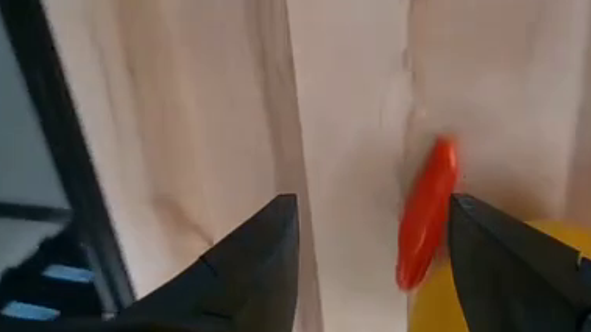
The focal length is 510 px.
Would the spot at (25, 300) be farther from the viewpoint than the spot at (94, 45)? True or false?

true

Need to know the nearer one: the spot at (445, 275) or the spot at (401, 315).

The nearer one is the spot at (445, 275).

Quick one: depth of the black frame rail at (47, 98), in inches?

Around 8.3 inches.

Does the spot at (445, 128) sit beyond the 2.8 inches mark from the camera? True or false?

true

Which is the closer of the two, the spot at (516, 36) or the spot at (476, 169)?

The spot at (516, 36) is nearer the lens.

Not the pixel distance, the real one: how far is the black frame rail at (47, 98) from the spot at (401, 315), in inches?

That's roughly 6.6 inches.

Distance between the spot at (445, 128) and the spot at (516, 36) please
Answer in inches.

They're about 1.4 inches apart.

